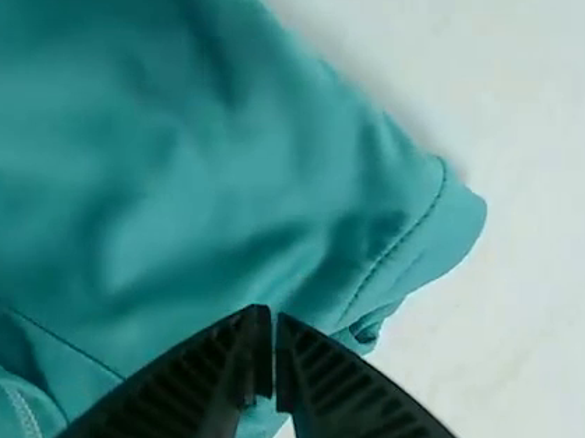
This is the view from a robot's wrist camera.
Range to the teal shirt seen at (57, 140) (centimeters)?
Approx. 18.0cm
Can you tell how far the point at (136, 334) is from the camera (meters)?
Approx. 0.192m
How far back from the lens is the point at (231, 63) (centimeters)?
Approx. 18.0cm
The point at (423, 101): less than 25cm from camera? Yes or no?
Yes
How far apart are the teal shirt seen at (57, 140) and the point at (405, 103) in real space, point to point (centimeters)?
Approx. 10.3cm
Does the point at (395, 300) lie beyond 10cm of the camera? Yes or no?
Yes
